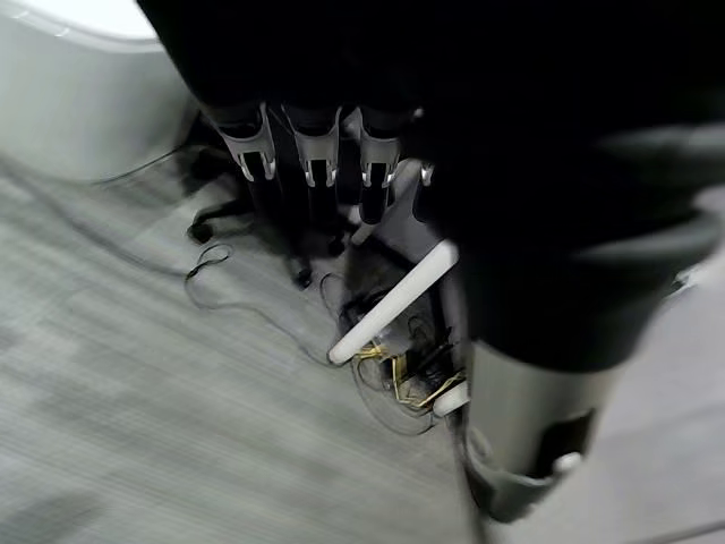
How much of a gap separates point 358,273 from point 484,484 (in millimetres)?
1129

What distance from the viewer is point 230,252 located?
0.948 metres

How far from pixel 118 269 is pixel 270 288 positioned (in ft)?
1.084

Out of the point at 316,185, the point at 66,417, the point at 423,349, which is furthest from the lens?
the point at 423,349

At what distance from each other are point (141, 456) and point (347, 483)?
39.1 centimetres

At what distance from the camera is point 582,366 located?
0.193 ft

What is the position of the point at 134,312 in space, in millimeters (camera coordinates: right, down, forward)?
(-465, 40, 708)

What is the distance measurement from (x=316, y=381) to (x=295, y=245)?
466 mm

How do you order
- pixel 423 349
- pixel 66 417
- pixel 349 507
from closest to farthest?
pixel 66 417, pixel 349 507, pixel 423 349

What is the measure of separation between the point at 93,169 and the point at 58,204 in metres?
0.118

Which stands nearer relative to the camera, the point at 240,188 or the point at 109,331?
the point at 109,331

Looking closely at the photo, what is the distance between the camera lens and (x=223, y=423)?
2.225ft

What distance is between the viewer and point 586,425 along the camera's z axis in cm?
8.1

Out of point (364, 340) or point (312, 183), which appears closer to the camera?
point (312, 183)

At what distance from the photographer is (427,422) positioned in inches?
38.41

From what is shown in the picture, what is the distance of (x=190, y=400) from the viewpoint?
668mm

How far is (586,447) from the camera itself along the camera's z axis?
3.46 inches

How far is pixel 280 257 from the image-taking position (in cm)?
104.6

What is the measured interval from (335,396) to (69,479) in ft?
1.633

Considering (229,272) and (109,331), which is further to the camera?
(229,272)

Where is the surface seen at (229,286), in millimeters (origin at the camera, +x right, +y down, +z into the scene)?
(-346, -14, 881)

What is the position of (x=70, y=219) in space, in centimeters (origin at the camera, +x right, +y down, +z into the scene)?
(-62.7, -15.3, 75.1)

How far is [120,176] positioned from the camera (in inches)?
34.21
